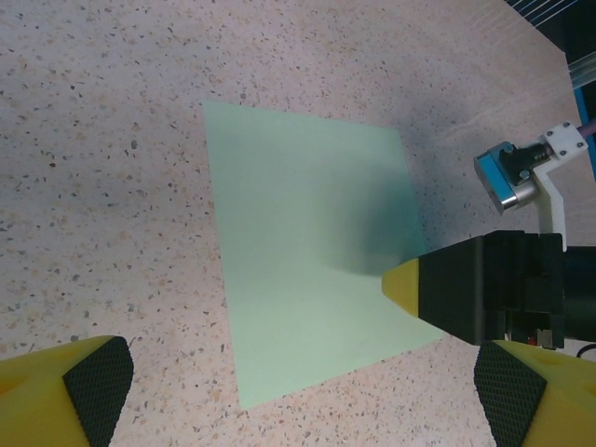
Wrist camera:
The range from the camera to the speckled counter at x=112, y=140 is 8 in.
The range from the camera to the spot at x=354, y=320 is 10 in.
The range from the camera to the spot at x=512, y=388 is 3 in.
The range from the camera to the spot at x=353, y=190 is 11 in.
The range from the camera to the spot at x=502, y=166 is 9 in.
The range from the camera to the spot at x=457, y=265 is 8 in.
